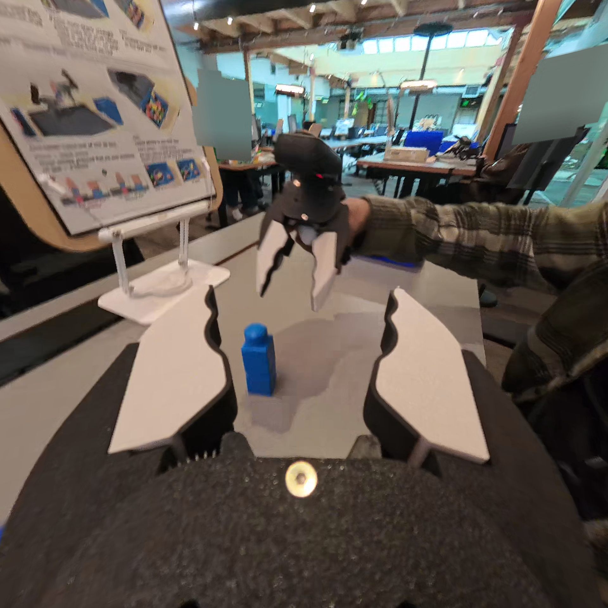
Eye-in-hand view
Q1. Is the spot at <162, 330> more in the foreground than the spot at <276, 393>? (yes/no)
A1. yes

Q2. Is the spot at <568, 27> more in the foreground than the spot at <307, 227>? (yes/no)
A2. no

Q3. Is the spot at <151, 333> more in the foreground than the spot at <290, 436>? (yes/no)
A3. yes

